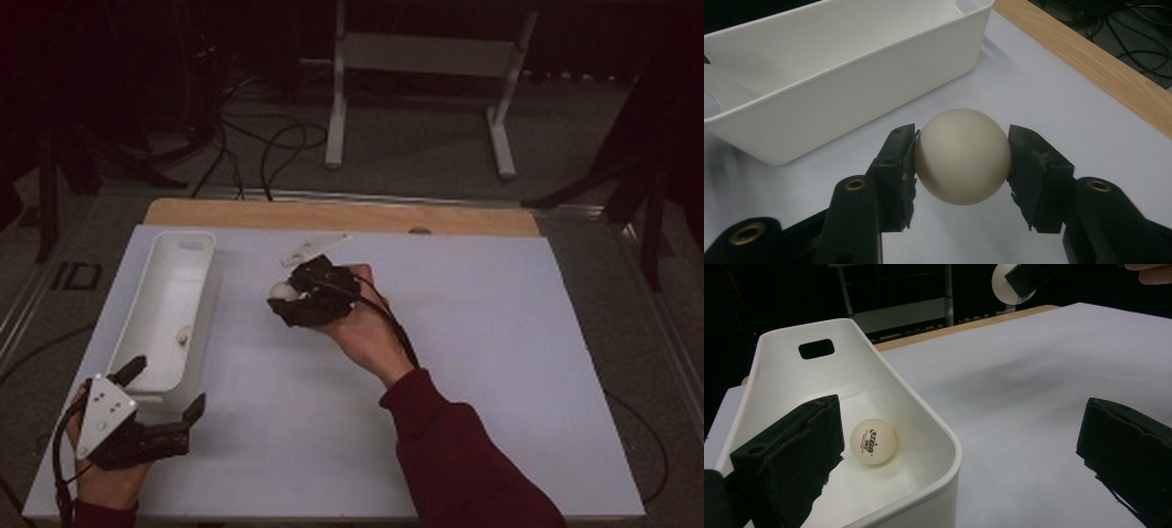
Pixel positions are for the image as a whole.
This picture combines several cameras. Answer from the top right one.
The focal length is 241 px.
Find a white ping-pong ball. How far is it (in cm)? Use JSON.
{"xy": [962, 158], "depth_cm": 8.9}
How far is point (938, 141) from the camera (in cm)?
9.3
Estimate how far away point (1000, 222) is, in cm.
22.1
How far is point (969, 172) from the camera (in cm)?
8.9
